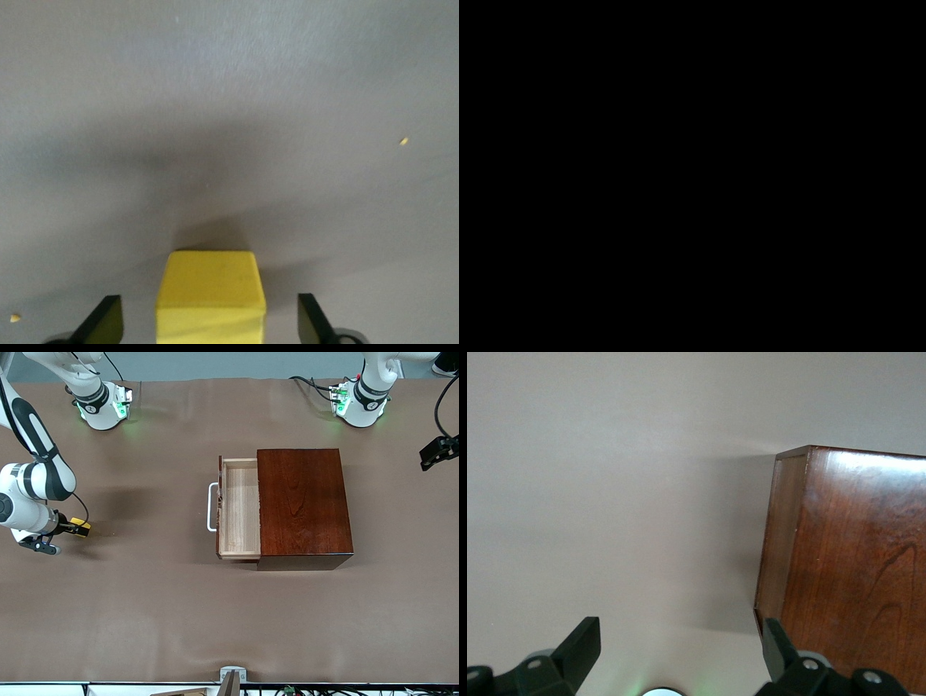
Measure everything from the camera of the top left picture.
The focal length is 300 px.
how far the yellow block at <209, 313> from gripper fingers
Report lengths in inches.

Close to 1.5 in.

